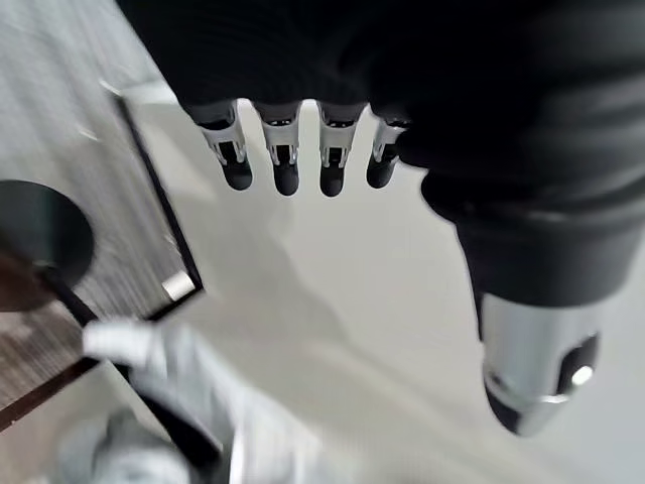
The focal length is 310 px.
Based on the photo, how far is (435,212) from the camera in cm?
7.7

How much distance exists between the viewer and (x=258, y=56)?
0.230 ft

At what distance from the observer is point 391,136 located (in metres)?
0.138

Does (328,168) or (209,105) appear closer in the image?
(209,105)

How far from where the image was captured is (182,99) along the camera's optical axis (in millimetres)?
92

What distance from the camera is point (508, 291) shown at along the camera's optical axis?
77 mm

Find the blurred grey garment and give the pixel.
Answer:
(171,404)

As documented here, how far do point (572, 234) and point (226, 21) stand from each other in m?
0.080

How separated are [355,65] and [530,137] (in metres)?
0.036

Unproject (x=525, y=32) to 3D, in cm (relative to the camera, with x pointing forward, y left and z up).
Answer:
(4.5, -2.8, 3.3)

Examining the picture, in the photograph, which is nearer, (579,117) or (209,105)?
(579,117)

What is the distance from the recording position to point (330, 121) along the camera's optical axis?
0.465ft

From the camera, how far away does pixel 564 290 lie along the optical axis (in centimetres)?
7.0

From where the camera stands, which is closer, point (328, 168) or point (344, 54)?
point (344, 54)

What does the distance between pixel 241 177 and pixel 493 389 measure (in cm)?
15.7

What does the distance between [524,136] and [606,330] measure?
15.89 inches

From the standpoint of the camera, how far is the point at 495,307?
0.083 meters

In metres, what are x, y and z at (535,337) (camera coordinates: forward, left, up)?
(0.079, -0.052, -0.019)
